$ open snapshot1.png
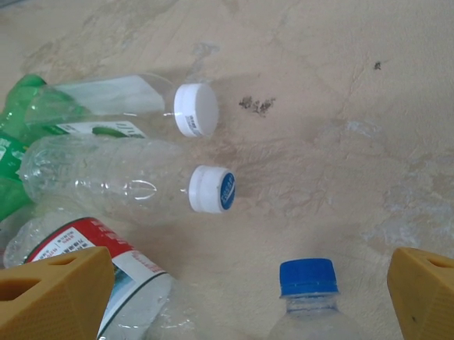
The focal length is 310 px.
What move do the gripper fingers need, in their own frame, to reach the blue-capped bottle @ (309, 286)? Right by 3.0 cm, down by 5.8 cm and forward by 3.9 cm.
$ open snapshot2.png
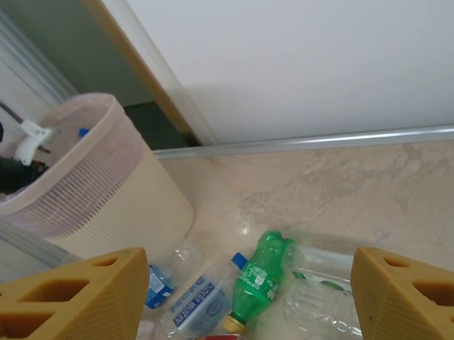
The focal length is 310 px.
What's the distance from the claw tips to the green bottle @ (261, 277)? 38.5 cm.
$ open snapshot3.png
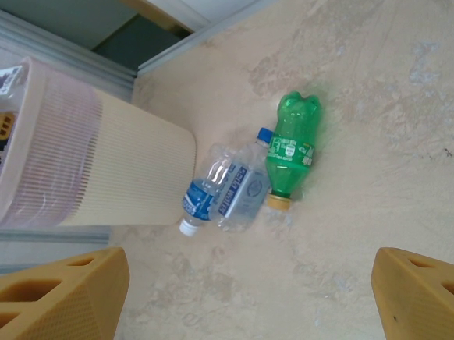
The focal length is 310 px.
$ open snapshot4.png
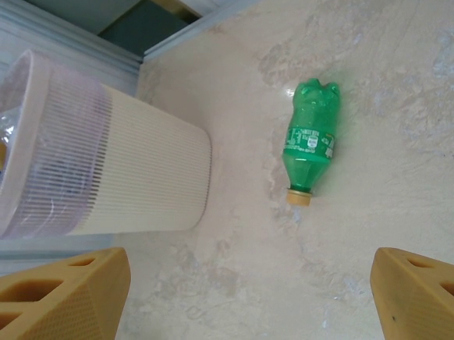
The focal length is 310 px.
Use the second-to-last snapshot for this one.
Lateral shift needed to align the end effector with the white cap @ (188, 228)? Left by 10.4 cm.
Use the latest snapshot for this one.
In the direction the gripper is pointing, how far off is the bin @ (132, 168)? 32.5 cm.
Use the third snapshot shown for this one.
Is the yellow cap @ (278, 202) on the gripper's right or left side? Right.
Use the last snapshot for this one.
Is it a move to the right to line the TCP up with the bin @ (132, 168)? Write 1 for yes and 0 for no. 0
